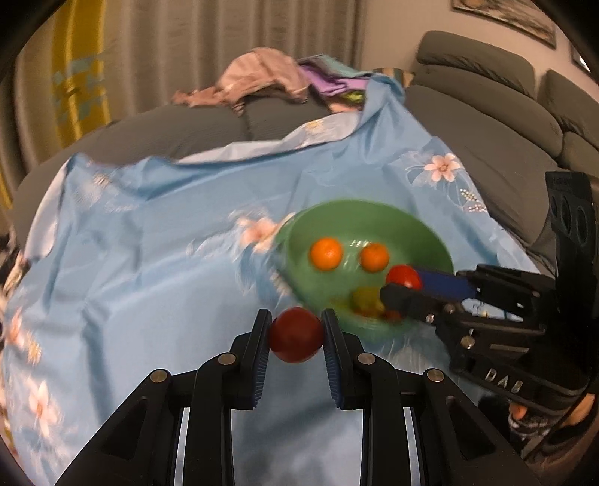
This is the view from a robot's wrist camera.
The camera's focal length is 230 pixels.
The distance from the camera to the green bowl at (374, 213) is three hundred twenty-seven millimetres.
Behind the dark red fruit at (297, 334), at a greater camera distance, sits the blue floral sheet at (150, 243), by two hundred thirty-six millimetres.
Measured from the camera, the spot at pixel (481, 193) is five hundred nine millimetres away.
